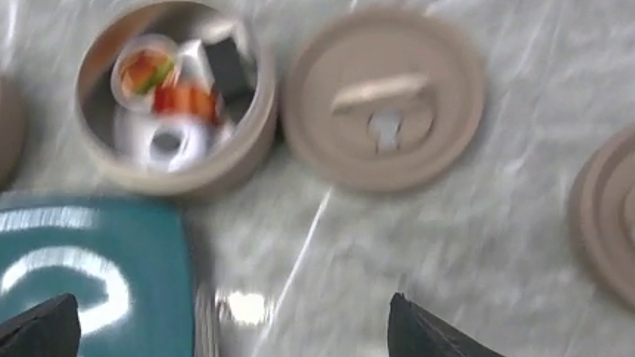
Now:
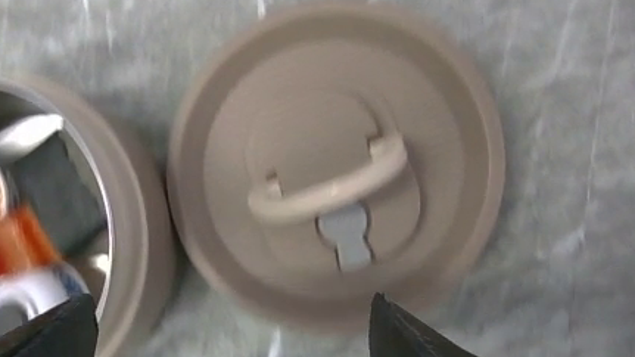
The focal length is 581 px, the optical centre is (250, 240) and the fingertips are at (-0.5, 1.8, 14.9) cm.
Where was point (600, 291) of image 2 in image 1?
[529, 196]
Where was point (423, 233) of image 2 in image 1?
[430, 140]
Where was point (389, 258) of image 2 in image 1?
[408, 149]
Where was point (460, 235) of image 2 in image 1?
[452, 141]
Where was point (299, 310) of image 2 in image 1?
[347, 173]
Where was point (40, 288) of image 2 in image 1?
[190, 128]
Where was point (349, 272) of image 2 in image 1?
[382, 152]
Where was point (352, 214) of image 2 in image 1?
[392, 119]
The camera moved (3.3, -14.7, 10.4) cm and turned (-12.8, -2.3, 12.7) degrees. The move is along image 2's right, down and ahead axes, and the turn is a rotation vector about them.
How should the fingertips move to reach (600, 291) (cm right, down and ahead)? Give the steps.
Same point in image 1: (529, 196)
Lens distortion: small
Corrected for the turn = (529, 196) rotated by (12.8, 2.3, -12.7) degrees = (542, -10)
Parallax in y = -10 - 291 = -301 px
Pixels from centre = -10 - 240 = -250 px
Depth = (focal length * move down - pixels from centre * move ahead) / parallax = (581 * (-14.7) - (-250) * 10.4) / (-301) = (-8540.7 - (-2600)) / (-301) = -5940.7 / (-301) = 19.7 cm
Right of the camera = (x - centre x) * depth / focal length = (600 - 250) * 19.7 / 581 = 11.9 cm
Down from the camera = (y - centre y) * depth / focal length = (291 - 240) * 19.7 / 581 = 1.7 cm
From the fingertips = (right, down, depth) - fingertips = (11.9, 1.7, 19.7) - (-0.5, 1.8, 14.9) = (12.4, -0.1, 4.8) cm
Is that point where the fingertips would close? no
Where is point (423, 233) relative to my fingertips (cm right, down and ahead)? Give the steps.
Same point in image 1: (430, 140)
Lens distortion: small
Corrected for the turn = (430, 140) rotated by (12.8, 2.3, -12.7) degrees = (426, -47)
Parallax in y = -47 - 233 = -280 px
Pixels from centre = -47 - 240 = -287 px
Depth = (focal length * move down - pixels from centre * move ahead) / parallax = (581 * (-14.7) - (-287) * 10.4) / (-280) = (-8540.7 - (-2984.8)) / (-280) = -5555.9 / (-280) = 19.8 cm
Right of the camera = (x - centre x) * depth / focal length = (423 - 250) * 19.8 / 581 = 5.9 cm
Down from the camera = (y - centre y) * depth / focal length = (233 - 240) * 19.8 / 581 = -0.2 cm
From the fingertips = (right, down, depth) - fingertips = (5.9, -0.2, 19.8) - (-0.5, 1.8, 14.9) = (6.4, -2.0, 4.9) cm
Is that point where the fingertips would close? no
